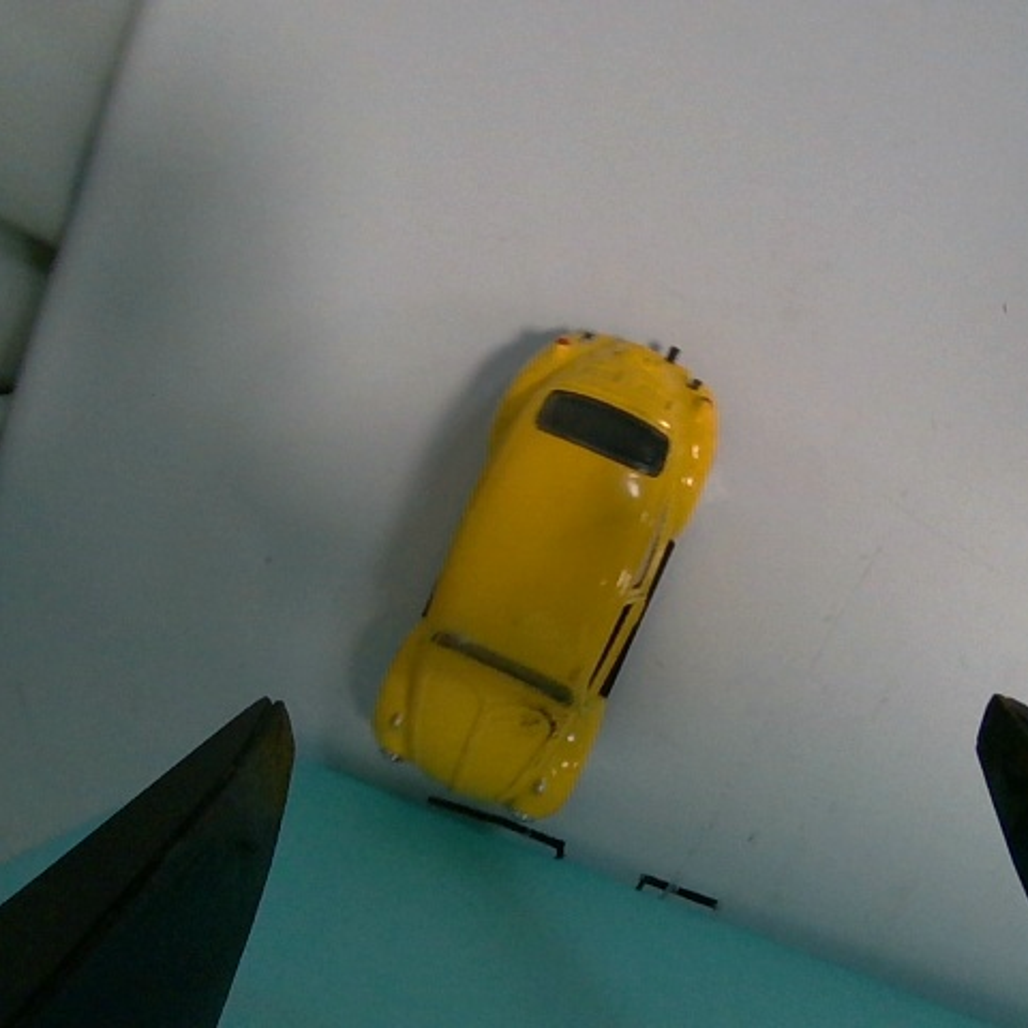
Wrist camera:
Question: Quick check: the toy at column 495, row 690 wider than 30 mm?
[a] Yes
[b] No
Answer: a

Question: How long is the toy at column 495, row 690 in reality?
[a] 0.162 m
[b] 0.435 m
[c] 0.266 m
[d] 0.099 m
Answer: d

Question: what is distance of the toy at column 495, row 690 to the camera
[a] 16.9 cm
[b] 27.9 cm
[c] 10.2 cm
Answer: a

